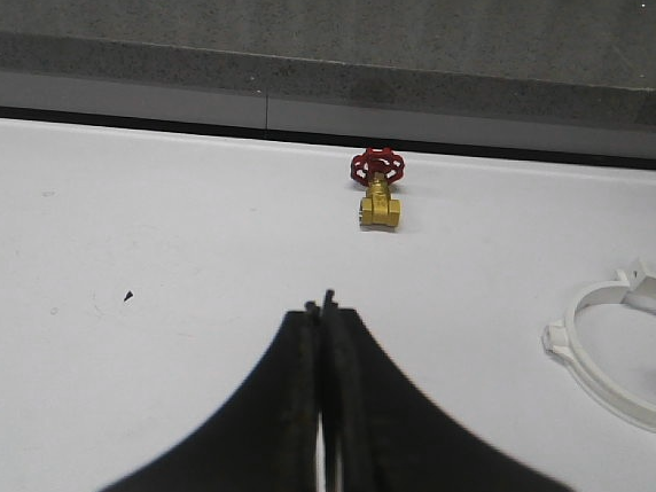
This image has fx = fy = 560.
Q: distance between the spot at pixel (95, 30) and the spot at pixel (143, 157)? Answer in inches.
5.0

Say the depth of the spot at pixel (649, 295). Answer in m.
0.467

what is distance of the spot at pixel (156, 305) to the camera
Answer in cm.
42.3

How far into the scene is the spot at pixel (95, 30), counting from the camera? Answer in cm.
52.5

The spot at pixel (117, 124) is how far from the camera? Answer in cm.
59.2

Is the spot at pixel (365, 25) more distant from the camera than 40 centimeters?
Yep.

